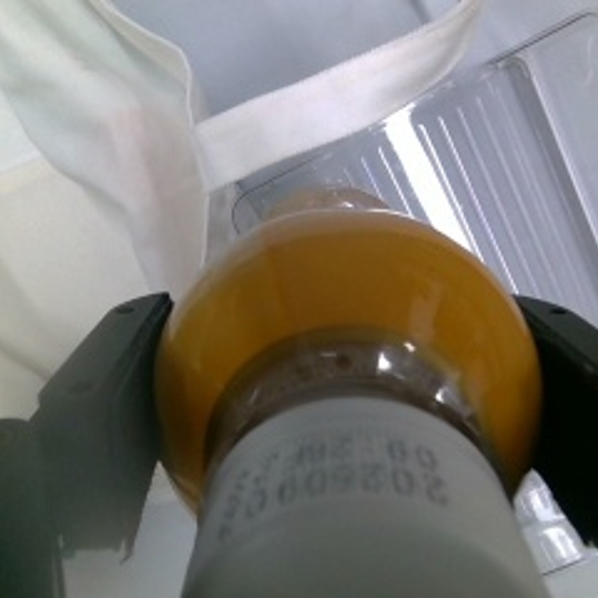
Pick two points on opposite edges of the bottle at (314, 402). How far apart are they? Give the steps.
Physical size ≈ 5.7 cm
Opposite edges: (158, 404), (536, 401)
Apparent size = √((536 − 158)² + (404 − 401)²) = 378 px
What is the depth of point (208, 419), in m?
0.076
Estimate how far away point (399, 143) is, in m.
0.274
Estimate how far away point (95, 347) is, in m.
0.084
